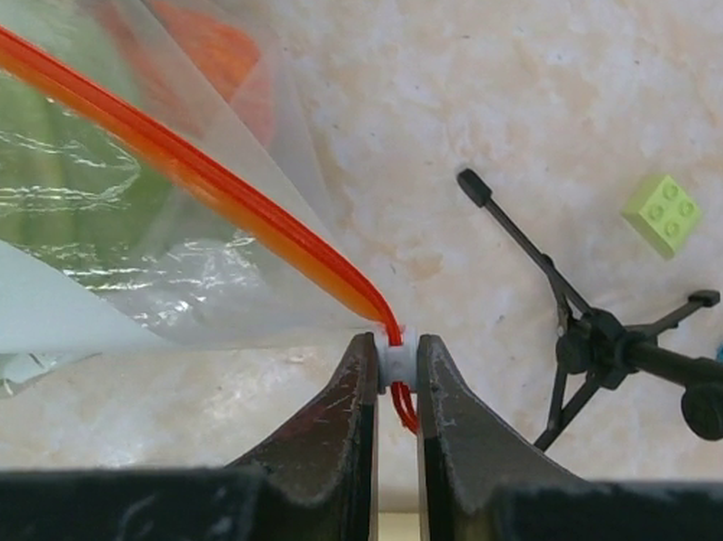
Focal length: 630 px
Input: The green block — how wide is it in reality? Answer in cm. Tell me briefly.
Output: The width of the green block is 4.2 cm.
Input: How far away does the green block sit from the point where this was shot? Answer in cm. Tell me briefly.
Output: In this image, the depth of the green block is roughly 37.9 cm.
